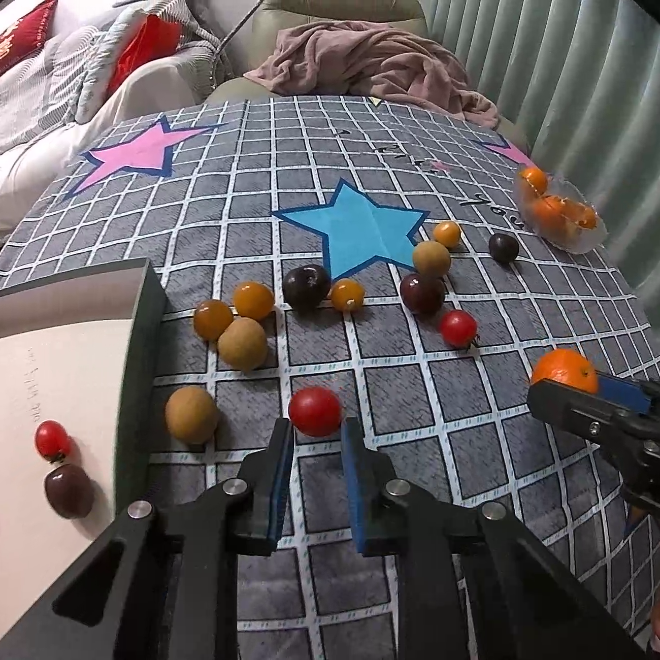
**Question:** Which way along the image's horizontal axis does the orange at (563, 365) need to go to meet the red cherry tomato at (315, 411)? Reply with left or right.
**Answer:** Left.

**Question:** Would you say the red cherry tomato at (315, 411) is wider than 5 centimetres? Answer yes or no.
**Answer:** No.

